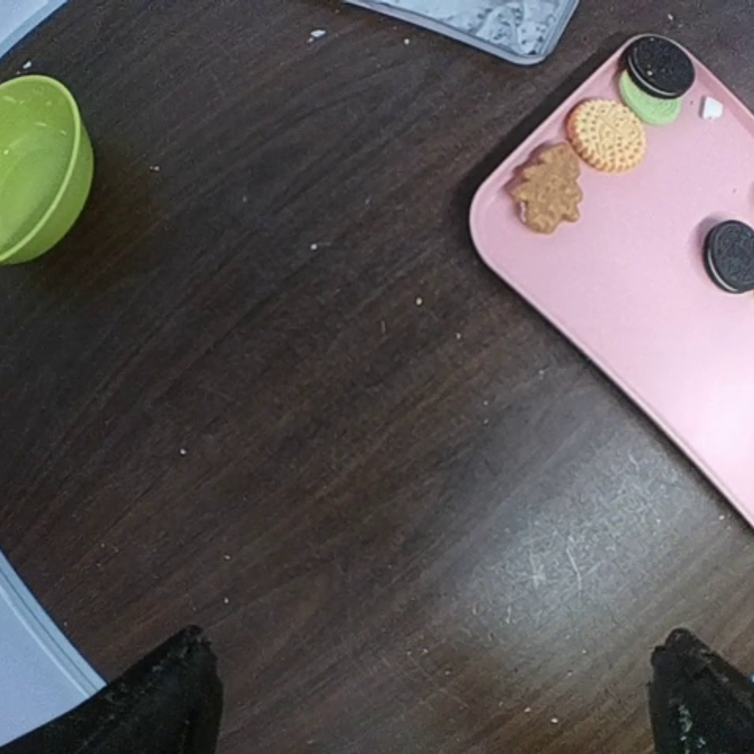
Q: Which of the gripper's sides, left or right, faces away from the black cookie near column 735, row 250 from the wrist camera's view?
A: Left
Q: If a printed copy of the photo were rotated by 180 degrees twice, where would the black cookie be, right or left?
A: Right
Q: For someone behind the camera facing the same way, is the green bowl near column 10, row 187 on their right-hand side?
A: No
